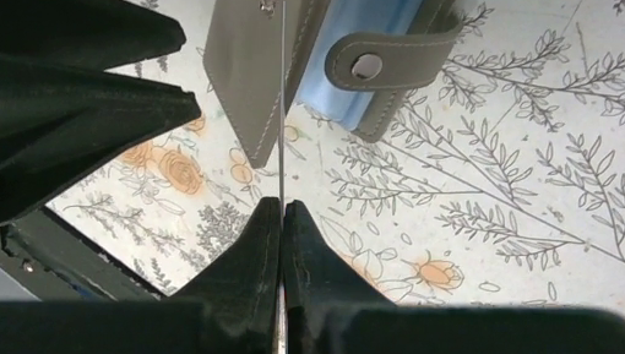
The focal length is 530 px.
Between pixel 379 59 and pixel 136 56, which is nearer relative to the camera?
pixel 379 59

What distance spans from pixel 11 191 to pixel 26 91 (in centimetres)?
4.6

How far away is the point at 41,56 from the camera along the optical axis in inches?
7.17

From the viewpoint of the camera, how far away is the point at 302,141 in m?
0.239

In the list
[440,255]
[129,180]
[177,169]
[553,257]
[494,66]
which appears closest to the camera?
[494,66]

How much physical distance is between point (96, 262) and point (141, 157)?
0.428 ft

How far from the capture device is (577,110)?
0.585 ft

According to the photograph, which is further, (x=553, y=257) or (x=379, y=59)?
(x=553, y=257)

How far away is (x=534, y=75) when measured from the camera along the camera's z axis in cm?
17.8

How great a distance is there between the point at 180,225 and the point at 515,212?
0.625ft

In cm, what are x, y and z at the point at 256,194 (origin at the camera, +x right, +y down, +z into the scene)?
(-2.9, 0.8, 27.0)

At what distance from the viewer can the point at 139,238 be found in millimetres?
344

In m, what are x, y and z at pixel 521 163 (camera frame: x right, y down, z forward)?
(0.076, -0.005, 0.197)

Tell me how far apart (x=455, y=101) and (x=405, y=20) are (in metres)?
0.041

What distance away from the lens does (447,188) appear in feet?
0.711

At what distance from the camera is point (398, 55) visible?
0.158 meters

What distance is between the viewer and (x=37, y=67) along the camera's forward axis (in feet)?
0.472

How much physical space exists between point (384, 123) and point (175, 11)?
0.352 feet

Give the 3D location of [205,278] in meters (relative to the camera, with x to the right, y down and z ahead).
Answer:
(-0.018, 0.017, 0.090)

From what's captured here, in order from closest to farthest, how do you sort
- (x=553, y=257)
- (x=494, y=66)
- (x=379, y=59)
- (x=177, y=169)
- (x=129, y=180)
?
(x=379, y=59)
(x=494, y=66)
(x=553, y=257)
(x=177, y=169)
(x=129, y=180)

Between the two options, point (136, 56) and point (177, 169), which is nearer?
point (136, 56)

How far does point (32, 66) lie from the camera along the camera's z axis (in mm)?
143

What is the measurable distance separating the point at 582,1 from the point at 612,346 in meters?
0.156
